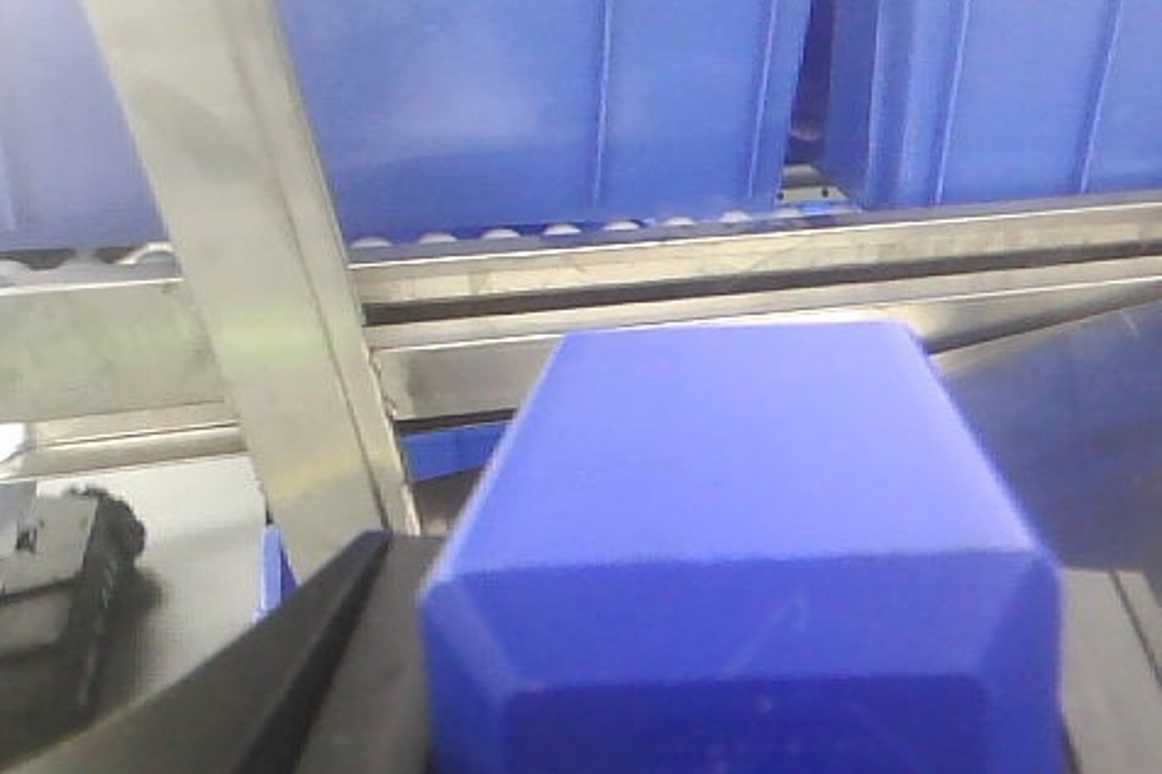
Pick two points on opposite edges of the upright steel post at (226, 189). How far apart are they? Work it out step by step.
True size ≈ 6.6 cm
Endpoints: (160, 214), (318, 156)
Size in the image = √((318 − 160)² + (214 − 156)²) = 168 px
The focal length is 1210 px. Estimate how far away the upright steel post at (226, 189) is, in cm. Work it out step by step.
Depth = focal length × true size ÷ size in the image = 1210 × 6.6 ÷ 168 = 47.5 cm
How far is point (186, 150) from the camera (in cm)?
48.2
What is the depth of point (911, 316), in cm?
67.2
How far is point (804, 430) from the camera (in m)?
0.106
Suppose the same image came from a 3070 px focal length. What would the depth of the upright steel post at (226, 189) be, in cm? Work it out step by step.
Depth = focal length × true size ÷ size in the image = 3070 × 6.6 ÷ 168 = 120.6 cm
